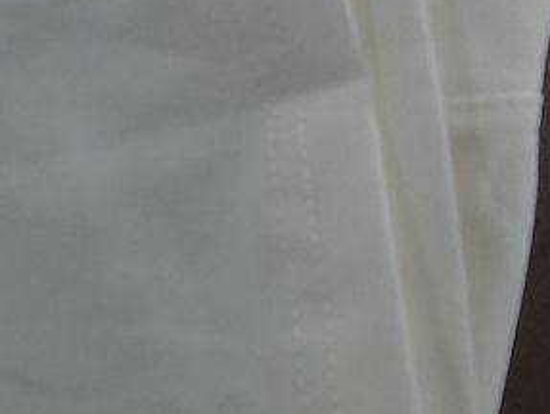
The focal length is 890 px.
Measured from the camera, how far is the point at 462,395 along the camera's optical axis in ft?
0.48

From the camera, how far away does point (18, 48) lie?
0.15 metres

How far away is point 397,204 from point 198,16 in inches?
1.87

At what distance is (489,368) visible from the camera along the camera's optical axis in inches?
5.87

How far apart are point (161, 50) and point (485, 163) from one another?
5.9 centimetres

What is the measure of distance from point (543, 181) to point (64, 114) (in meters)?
0.08

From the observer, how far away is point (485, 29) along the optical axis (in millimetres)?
151

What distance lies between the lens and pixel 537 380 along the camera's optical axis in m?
0.15

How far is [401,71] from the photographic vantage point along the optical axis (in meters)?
0.15

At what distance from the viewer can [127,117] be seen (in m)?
0.15

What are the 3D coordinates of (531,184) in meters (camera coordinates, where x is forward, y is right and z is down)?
(0.150, 0.043, -0.004)

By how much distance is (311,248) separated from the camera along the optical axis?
14.9 cm

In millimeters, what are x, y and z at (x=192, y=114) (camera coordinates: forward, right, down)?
(153, -14, -16)

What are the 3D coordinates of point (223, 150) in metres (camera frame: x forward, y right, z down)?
(0.152, -0.009, -0.010)

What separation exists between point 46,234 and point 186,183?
0.03 meters

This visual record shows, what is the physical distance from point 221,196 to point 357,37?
36 millimetres

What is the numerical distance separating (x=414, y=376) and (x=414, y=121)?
0.04 metres

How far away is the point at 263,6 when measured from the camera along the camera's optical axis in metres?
0.15
